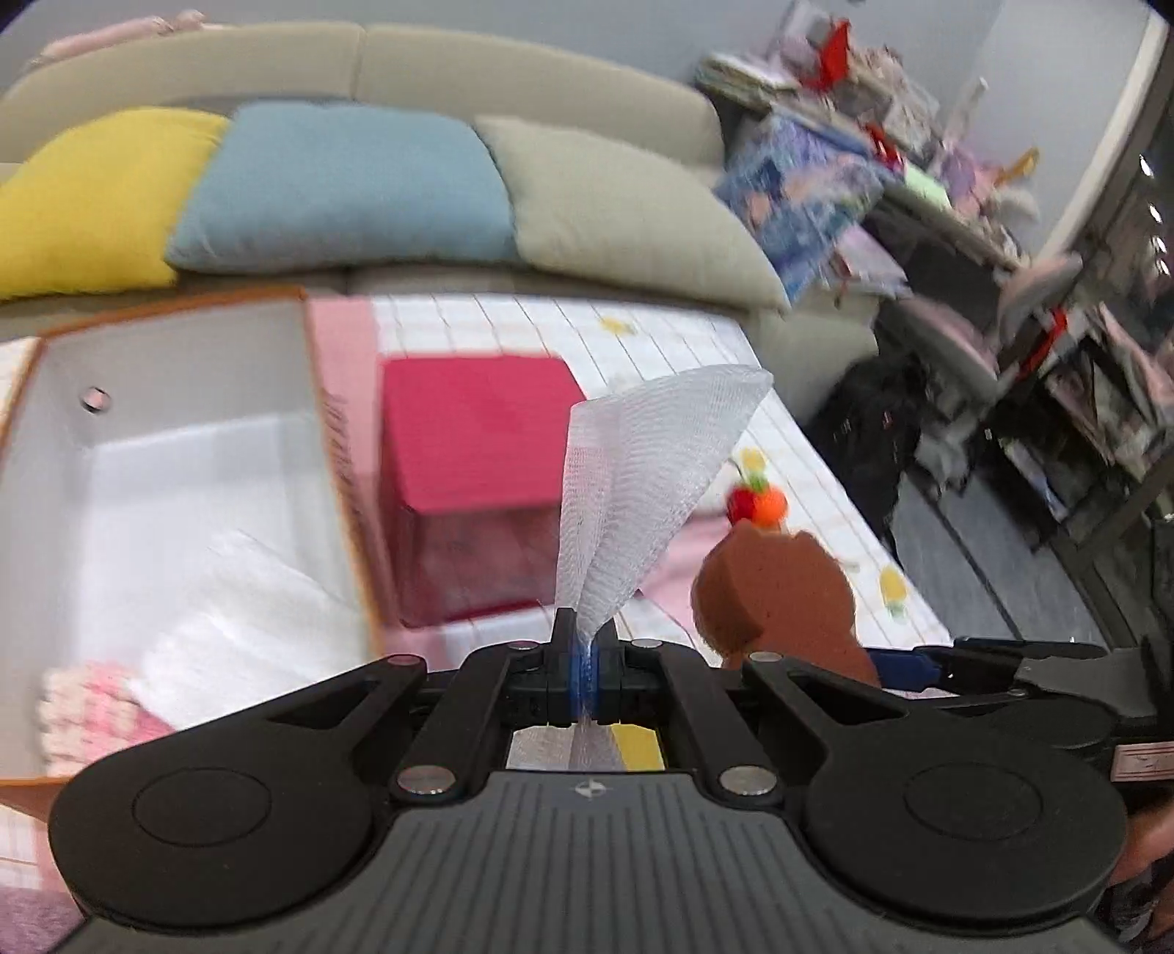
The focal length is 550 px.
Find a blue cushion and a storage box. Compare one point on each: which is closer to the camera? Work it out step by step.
Blue cushion: at (303, 183), depth ≈ 46.1 cm
Storage box: at (475, 432), depth ≈ 26.6 cm
Comparison: 26.6 < 46.1
Closer to the camera: storage box
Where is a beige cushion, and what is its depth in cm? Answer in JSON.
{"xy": [413, 67], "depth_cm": 84.4}
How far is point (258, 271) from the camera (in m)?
0.468
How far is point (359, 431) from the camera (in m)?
0.389
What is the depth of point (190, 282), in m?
0.434
